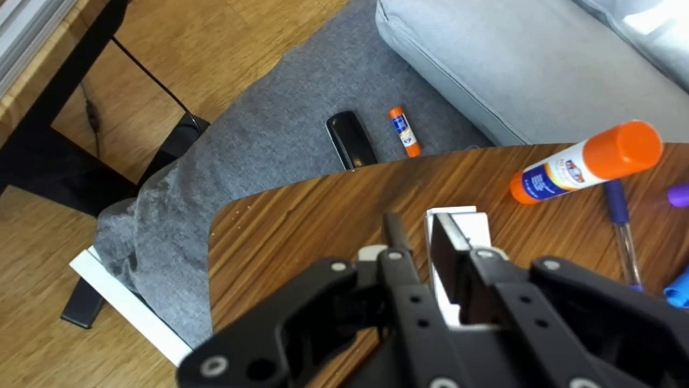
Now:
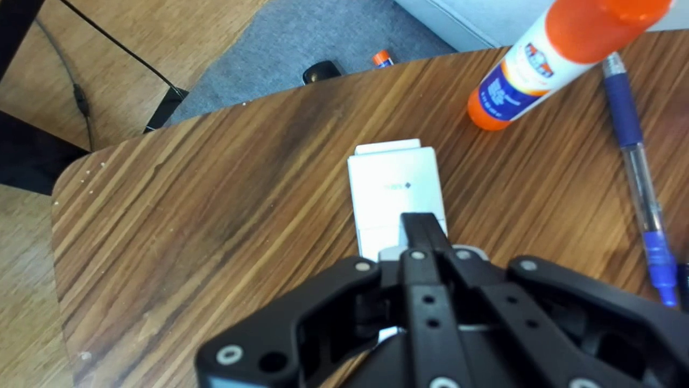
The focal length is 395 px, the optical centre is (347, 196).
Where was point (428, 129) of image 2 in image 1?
[482, 199]
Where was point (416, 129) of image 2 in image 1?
[474, 198]
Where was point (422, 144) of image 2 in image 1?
[477, 210]
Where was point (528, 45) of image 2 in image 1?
[569, 161]
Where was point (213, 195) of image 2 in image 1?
[329, 236]
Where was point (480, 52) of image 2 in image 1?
[519, 146]
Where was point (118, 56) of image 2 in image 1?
[133, 77]
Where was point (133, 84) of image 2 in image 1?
[145, 105]
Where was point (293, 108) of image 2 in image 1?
[387, 176]
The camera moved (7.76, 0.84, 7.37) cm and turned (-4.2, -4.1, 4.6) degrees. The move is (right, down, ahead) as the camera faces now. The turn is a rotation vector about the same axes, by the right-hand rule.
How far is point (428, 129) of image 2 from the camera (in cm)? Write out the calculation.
Match in image 1: (482, 199)
Lens distortion: small
Without the rotation = (482, 199) rotated by (4.2, 4.1, -4.6) degrees = (514, 157)
Disparity in x = 514 - 428 = 86 px
Pixels from centre = 514 - 347 = 167 px
Depth = (focal length * move right - pixels from centre * move ahead) / disparity = (395 * 7.76 - 167 * 7.37) / 86 = (3065.2 - 1230.79) / 86 = 1834.41 / 86 = 21.3 cm
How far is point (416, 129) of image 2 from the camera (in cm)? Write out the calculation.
Match in image 1: (474, 198)
Lens distortion: small
Without the rotation = (474, 198) rotated by (4.2, 4.1, -4.6) degrees = (505, 157)
Disparity in x = 505 - 416 = 89 px
Pixels from centre = 505 - 347 = 158 px
Depth = (focal length * move right - pixels from centre * move ahead) / disparity = (395 * 7.76 - 158 * 7.37) / 89 = (3065.2 - 1164.46) / 89 = 1900.74 / 89 = 21.4 cm
